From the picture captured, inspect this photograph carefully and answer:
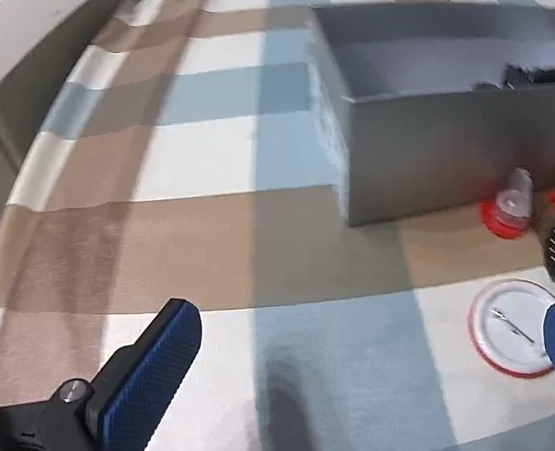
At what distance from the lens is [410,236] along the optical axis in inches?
6.65

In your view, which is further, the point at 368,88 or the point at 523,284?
the point at 368,88

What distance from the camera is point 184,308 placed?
11.0cm

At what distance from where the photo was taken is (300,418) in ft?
0.416

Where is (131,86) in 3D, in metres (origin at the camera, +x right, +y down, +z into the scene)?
(-0.115, -0.100, 0.280)

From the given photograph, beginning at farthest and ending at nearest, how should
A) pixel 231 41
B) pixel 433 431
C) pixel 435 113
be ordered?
pixel 231 41, pixel 435 113, pixel 433 431

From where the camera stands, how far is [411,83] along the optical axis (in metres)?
0.229

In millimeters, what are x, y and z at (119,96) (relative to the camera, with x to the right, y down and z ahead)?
(-121, -90, 273)

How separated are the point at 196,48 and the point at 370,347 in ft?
0.899

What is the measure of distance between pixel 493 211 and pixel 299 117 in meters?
0.123

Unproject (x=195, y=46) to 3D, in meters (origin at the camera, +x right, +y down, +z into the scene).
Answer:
(-0.075, -0.145, 0.312)

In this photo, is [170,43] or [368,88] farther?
[170,43]

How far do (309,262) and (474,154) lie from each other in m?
0.083

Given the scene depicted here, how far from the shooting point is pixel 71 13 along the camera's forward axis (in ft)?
1.010

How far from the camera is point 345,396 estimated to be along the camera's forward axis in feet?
0.426

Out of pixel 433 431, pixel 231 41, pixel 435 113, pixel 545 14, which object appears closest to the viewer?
pixel 433 431

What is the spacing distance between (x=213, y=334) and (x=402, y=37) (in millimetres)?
186

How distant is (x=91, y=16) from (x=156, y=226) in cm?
28.7

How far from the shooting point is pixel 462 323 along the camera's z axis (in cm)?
13.9

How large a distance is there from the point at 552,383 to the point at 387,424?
64 millimetres

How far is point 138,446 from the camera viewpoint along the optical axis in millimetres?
77

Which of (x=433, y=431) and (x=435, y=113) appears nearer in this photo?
(x=433, y=431)

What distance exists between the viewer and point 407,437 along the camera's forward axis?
11.6cm
